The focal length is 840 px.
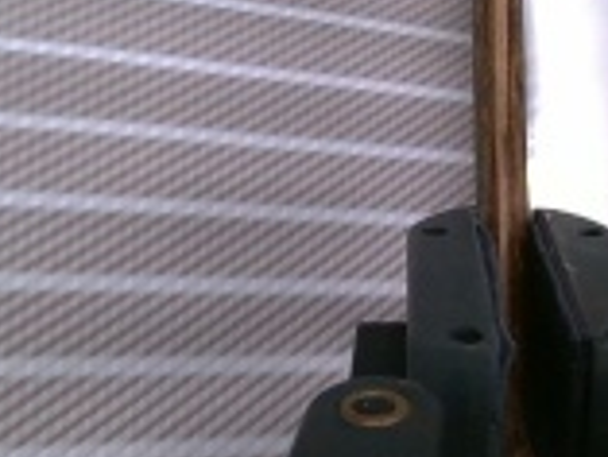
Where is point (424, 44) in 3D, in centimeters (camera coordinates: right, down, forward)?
(2.3, -3.5, 16.2)

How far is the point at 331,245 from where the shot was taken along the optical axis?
0.143 metres

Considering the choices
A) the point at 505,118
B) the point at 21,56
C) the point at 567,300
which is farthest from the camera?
the point at 21,56

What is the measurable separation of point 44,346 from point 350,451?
0.233 feet

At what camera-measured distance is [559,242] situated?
0.315 feet

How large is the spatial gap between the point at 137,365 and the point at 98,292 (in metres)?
0.012

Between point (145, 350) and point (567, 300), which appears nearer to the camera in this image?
point (567, 300)

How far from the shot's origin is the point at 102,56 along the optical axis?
5.68 inches

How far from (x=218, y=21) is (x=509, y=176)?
6.4cm

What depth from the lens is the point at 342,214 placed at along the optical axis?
0.146 meters

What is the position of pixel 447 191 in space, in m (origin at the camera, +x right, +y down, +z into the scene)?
(0.026, -0.007, 0.153)

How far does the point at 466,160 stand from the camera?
0.156m

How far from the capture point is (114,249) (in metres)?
0.134

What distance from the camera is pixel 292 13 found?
15.6 centimetres

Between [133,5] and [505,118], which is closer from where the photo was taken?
[505,118]

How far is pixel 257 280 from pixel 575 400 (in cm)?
7.0

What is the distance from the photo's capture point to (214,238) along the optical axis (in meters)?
0.139

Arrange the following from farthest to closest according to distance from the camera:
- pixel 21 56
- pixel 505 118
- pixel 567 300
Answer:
pixel 21 56, pixel 505 118, pixel 567 300

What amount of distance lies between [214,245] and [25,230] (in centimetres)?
2.7

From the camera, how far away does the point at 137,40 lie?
0.147 meters

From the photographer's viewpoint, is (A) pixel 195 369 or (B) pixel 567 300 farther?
(A) pixel 195 369

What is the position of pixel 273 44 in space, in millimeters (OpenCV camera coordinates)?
(-5, -32, 153)
